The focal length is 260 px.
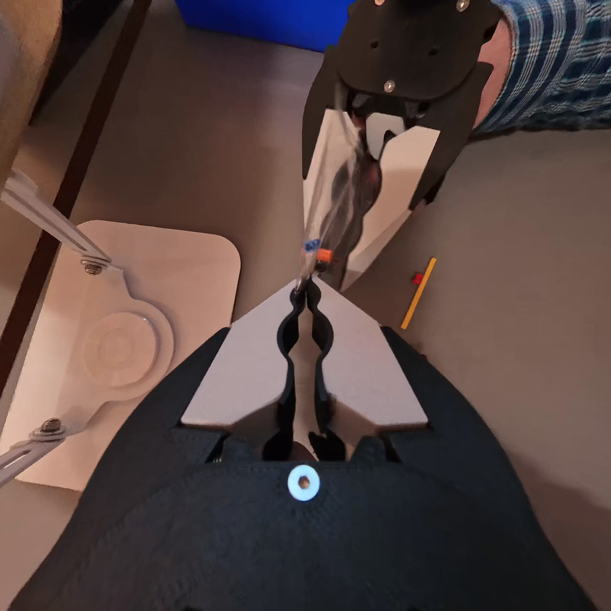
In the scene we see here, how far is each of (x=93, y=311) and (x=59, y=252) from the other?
0.228 ft

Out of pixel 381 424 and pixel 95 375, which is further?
pixel 95 375

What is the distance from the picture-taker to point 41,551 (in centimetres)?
19.9

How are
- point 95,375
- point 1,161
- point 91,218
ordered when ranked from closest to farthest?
point 1,161, point 95,375, point 91,218

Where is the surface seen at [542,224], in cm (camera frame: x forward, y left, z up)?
(24.2, -22.4, 7.6)

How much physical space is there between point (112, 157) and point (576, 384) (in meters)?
0.476

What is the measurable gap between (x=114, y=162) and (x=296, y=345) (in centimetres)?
25.8

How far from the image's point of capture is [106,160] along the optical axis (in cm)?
25.7

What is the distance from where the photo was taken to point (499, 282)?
0.763 feet

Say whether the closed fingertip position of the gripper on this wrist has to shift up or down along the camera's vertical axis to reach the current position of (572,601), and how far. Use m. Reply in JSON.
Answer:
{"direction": "down", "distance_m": 0.061}

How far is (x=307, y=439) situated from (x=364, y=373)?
0.163m

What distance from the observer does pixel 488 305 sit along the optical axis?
0.752 feet

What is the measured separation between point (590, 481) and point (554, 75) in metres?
0.312

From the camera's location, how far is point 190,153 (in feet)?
0.847

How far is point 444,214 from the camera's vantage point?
24.5cm

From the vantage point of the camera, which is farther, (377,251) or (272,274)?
(272,274)

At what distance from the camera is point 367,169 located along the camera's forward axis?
163 mm

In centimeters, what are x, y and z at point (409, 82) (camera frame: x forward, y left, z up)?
(13.2, -5.3, 11.5)

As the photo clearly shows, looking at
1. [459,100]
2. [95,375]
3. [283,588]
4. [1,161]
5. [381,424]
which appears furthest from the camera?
[95,375]

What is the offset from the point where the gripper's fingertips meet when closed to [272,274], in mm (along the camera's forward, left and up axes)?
(84, 30, 13)

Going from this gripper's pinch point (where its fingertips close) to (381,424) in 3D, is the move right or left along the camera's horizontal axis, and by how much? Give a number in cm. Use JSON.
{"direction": "right", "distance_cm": 1.8}

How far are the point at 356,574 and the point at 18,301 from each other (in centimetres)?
33.5

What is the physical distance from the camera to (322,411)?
72mm

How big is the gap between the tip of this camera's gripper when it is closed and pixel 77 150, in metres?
0.292

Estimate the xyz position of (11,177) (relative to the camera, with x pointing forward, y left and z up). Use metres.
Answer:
(0.106, 0.121, 0.053)

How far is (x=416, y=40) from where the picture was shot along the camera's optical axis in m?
0.129

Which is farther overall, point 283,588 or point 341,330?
point 341,330
